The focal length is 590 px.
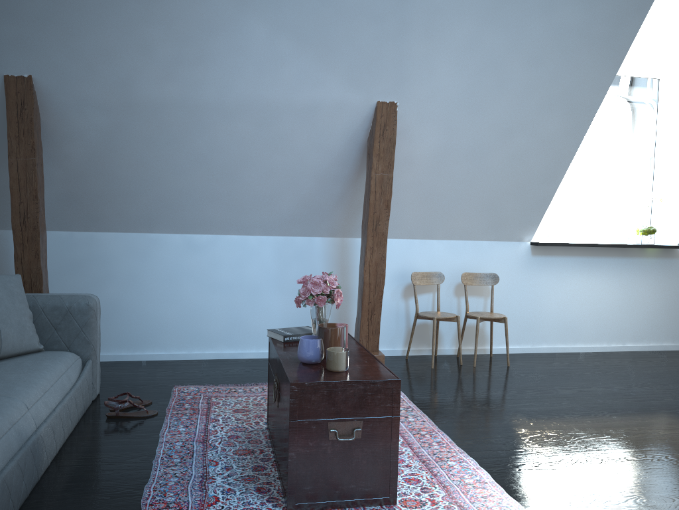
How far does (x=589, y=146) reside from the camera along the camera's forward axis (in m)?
20.0

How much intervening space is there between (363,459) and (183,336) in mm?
2565

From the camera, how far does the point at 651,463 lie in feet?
8.98

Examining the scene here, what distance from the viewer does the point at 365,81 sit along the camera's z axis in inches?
147

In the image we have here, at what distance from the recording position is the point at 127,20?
3.27 m

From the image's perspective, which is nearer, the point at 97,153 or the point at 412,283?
the point at 97,153

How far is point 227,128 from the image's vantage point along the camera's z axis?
12.5ft

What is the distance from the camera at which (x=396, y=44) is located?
3579mm

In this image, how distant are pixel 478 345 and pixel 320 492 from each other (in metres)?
3.02

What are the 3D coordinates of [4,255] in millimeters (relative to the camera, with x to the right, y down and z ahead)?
(-2372, 2, 4161)

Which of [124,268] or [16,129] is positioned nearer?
[16,129]

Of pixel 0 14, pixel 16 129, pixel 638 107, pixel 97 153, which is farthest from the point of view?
pixel 638 107

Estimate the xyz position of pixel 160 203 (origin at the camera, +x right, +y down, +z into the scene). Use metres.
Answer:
(-1.27, -0.36, 4.18)

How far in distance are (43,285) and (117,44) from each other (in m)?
1.55

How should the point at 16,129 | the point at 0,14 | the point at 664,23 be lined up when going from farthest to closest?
the point at 664,23 → the point at 16,129 → the point at 0,14

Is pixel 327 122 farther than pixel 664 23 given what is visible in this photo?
No

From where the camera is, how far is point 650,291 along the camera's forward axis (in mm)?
5249

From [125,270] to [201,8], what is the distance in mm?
1992

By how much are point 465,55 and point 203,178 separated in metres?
1.91

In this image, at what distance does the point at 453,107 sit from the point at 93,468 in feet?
9.83

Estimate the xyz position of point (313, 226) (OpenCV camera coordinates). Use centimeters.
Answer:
(-20, -22, 453)

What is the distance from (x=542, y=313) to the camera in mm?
5045

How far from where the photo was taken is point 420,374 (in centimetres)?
423
